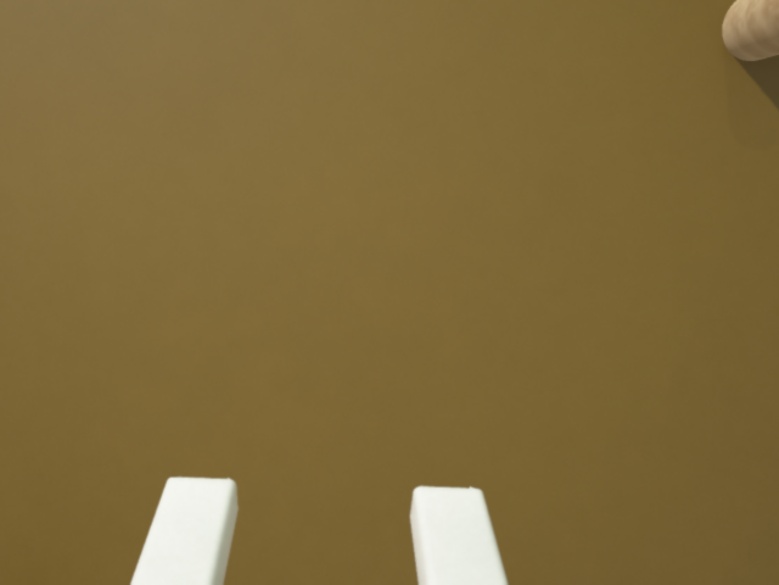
Of pixel column 199, row 178 and pixel column 717, row 150, the fingers are closer to pixel column 199, row 178.
Ignoring sideways offset, pixel column 567, row 93 is ahead of the fingertips along the gripper's pointing direction by 0.159 m.
Pointing the fingers straight at pixel column 567, row 93 calls for a shift of 0.091 m to the right and 0.048 m up.
